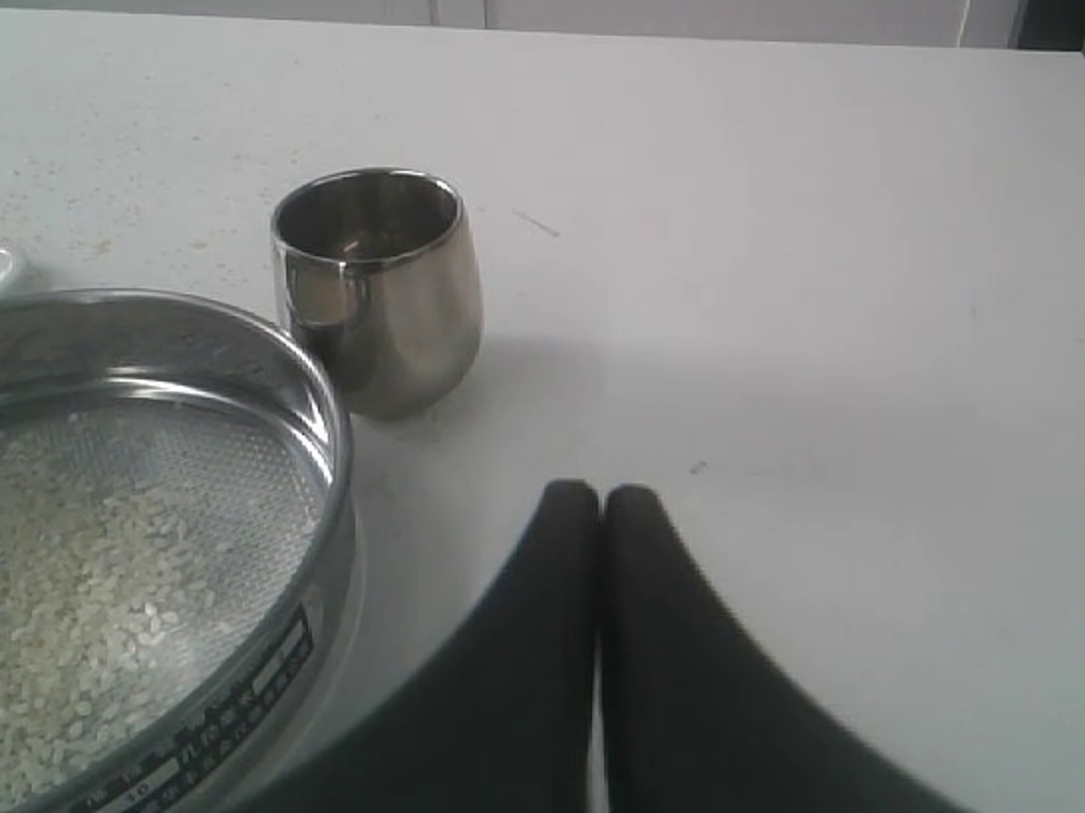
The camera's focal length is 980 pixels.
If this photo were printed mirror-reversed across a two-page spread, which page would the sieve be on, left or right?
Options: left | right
right

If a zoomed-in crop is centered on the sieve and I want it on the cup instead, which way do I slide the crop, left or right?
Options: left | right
right

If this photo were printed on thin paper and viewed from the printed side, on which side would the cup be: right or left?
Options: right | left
left

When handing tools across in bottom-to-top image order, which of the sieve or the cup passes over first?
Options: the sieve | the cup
the sieve

